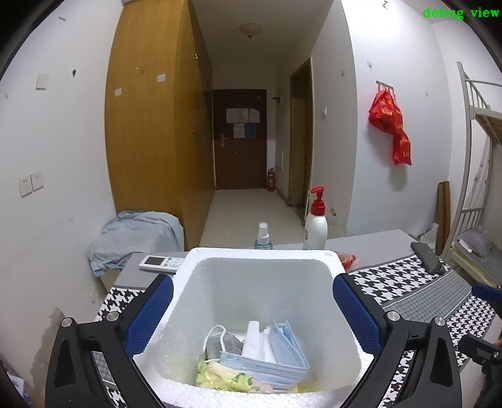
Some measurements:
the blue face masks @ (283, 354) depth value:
0.6 feet
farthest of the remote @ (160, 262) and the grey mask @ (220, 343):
The remote
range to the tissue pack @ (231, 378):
0.4 feet
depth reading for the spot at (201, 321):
0.6 feet
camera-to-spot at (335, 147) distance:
4.8 feet
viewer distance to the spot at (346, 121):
4.1 feet
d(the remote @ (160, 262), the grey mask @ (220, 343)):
1.0 feet
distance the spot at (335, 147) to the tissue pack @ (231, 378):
5.6 feet
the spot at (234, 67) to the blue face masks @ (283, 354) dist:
13.7 feet
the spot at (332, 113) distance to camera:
4.7 feet
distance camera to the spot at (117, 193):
4.1 feet
